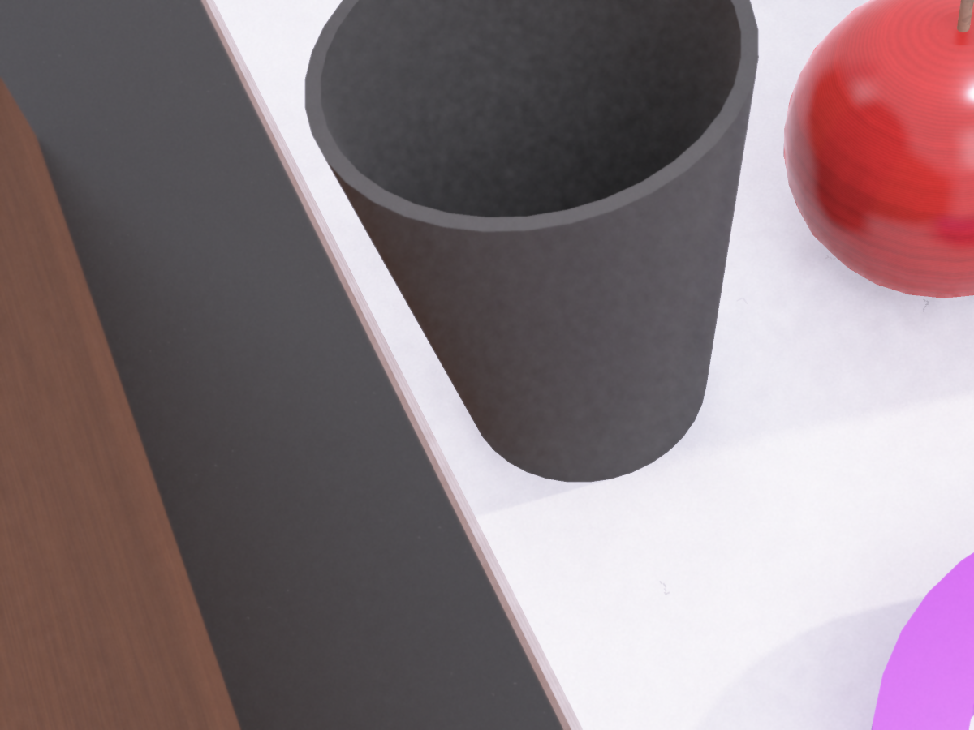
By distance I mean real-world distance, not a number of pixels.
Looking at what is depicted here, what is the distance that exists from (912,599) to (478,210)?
0.412ft

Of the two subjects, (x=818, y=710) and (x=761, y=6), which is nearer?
(x=818, y=710)

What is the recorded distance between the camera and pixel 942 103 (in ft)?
0.932

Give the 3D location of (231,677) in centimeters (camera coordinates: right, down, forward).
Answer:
(-22.9, 28.1, 126.9)

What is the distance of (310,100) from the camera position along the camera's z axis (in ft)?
0.832

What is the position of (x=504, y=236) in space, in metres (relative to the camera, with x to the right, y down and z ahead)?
(0.003, -0.021, 0.230)

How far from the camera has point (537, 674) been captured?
319 mm

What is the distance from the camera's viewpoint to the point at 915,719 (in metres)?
0.253

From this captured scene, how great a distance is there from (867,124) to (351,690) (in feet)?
3.375

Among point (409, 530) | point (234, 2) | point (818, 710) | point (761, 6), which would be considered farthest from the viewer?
point (409, 530)

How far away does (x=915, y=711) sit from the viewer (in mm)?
254

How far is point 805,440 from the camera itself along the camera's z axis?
31.6 cm

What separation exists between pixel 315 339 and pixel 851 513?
1198 millimetres

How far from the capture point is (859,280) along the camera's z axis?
0.339 metres

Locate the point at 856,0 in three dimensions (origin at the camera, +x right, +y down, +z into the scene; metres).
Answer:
(0.103, -0.101, 0.393)

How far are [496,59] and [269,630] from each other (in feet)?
3.475

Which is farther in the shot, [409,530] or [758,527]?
[409,530]

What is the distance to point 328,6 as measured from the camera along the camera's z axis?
0.427 metres

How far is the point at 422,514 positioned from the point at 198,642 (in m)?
0.240

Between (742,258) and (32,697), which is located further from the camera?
(32,697)

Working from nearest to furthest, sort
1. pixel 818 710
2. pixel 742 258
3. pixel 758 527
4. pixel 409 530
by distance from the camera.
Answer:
1. pixel 818 710
2. pixel 758 527
3. pixel 742 258
4. pixel 409 530

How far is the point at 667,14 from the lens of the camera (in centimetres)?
27.5
